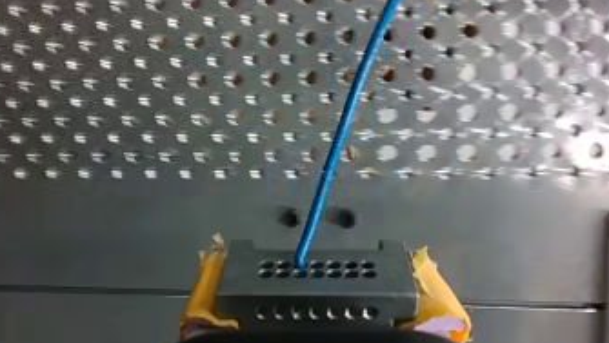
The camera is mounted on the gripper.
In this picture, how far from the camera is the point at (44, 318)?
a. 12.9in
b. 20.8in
a
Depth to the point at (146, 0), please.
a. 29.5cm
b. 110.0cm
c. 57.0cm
a
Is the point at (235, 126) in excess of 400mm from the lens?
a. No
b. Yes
a
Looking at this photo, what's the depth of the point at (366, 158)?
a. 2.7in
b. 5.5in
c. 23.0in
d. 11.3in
d
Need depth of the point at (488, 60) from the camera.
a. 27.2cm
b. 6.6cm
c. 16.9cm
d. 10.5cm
a
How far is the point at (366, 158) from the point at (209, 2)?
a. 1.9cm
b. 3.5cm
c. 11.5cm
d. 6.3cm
c
